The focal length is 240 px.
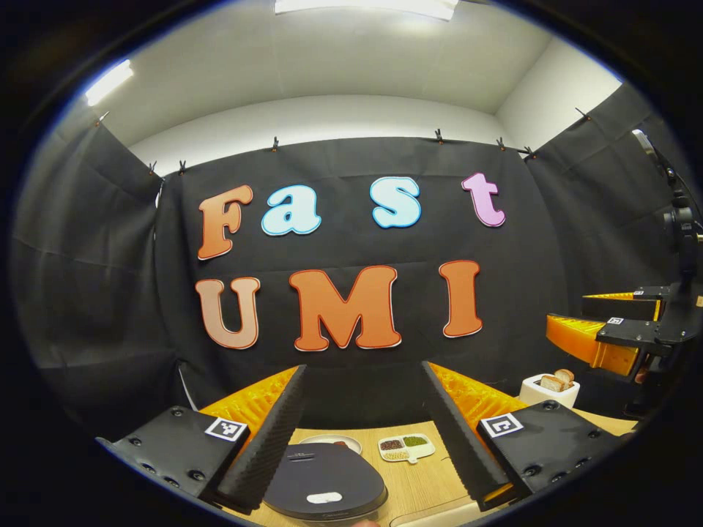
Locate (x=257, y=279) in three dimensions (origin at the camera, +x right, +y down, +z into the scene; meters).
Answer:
(-0.318, 0.059, 0.743)

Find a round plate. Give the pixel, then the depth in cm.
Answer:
(340, 441), 54.7 cm

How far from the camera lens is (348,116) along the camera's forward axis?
1.213 meters

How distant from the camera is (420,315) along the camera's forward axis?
71.8 centimetres

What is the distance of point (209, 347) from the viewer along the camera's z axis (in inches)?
28.46

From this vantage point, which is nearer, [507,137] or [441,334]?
[441,334]

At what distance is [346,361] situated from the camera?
0.695 meters

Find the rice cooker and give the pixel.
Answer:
[324,483]

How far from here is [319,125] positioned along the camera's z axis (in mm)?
1191

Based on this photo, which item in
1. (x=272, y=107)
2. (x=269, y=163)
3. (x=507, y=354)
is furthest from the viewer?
(x=272, y=107)

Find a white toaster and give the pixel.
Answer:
(550, 389)

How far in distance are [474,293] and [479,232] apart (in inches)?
10.11

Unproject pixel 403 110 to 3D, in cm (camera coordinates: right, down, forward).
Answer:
(34.8, -120.3, 126.0)

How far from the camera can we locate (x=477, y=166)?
2.719 ft

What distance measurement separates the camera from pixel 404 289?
727 millimetres

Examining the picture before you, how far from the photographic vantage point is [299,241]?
770 millimetres

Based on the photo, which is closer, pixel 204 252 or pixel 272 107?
pixel 204 252

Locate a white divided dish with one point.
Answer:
(408,446)

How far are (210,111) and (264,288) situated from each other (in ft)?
5.271

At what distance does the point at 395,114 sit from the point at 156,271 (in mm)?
1690

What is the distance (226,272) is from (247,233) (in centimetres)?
17.7
